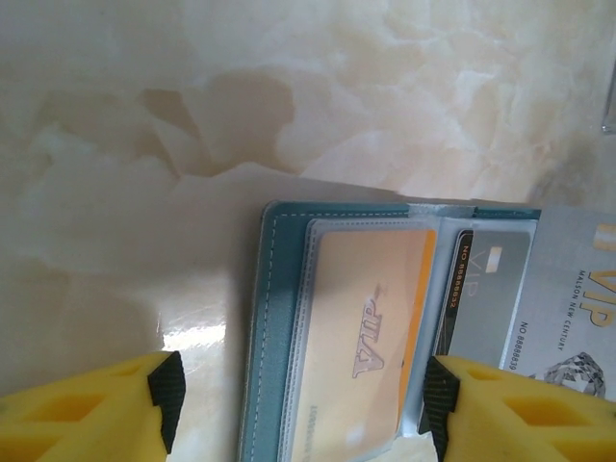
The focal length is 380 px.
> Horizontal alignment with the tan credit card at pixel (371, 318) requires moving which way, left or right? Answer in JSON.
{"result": "right"}
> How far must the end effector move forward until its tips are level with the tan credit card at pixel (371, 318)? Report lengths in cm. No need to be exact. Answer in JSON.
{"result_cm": 3}
